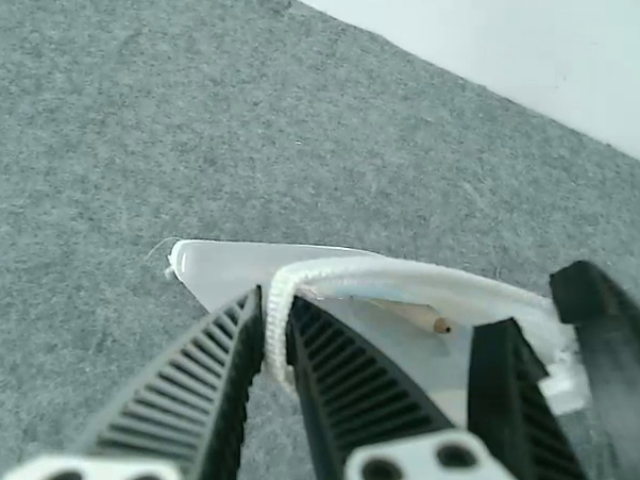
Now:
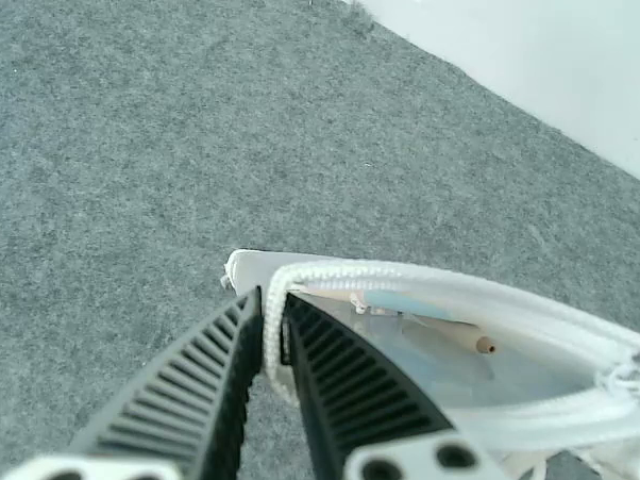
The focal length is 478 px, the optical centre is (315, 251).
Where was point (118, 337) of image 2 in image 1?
[58, 347]
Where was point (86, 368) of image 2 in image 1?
[28, 383]
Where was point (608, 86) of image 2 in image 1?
[526, 37]
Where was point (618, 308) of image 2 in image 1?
[556, 252]
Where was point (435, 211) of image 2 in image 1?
[369, 180]
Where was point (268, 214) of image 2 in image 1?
[201, 204]
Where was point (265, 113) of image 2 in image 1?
[187, 102]
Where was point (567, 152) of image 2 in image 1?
[493, 107]
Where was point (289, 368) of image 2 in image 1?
on the gripper
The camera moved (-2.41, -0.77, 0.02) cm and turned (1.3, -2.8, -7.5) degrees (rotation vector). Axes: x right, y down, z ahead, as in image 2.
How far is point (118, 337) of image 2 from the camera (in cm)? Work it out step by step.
Same point in image 1: (58, 347)
Lens distortion: small
Corrected for the turn = (58, 347) rotated by (-1.3, 2.8, 7.5) degrees = (76, 324)
Shift in x = 76 - 118 = -42 px
Pixels from centre = 76 - 315 = -239 px
Depth = (focal length × move right - pixels from centre × move ahead) / shift = (478 × (-2.41) - (-239) × 0.02) / (-42) = (-1151.98 - (-4.78)) / (-42) = -1147.2 / (-42) = 27.3 cm
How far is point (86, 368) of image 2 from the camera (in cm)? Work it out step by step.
Same point in image 1: (28, 383)
Lens distortion: small
Corrected for the turn = (28, 383) rotated by (-1.3, 2.8, 7.5) degrees = (42, 354)
Shift in x = 42 - 86 = -44 px
Pixels from centre = 42 - 315 = -273 px
Depth = (focal length × move right - pixels from centre × move ahead) / shift = (478 × (-2.41) - (-273) × 0.02) / (-44) = (-1151.98 - (-5.46)) / (-44) = -1146.52 / (-44) = 26.1 cm
